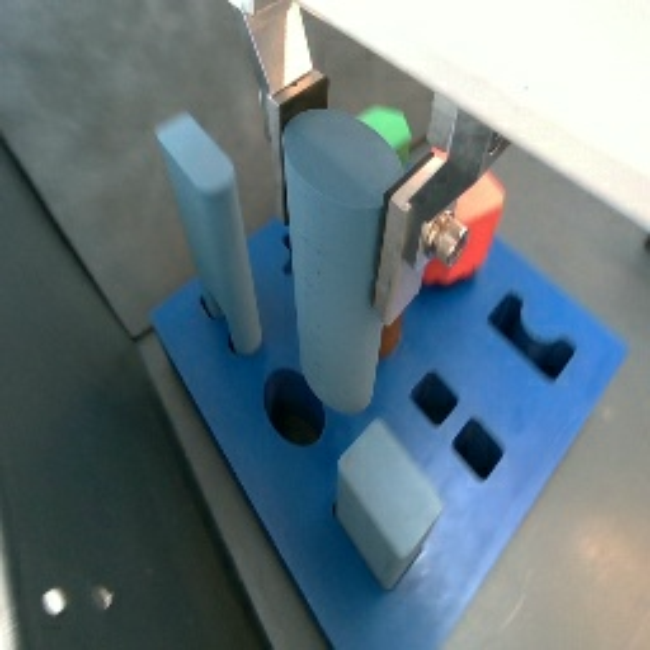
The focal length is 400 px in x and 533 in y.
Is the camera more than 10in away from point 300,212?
No
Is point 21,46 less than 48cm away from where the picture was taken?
Yes
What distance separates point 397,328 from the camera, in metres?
0.250m
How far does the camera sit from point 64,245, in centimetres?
29.1cm
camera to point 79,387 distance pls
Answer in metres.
0.202m
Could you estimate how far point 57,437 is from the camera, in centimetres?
16.3cm
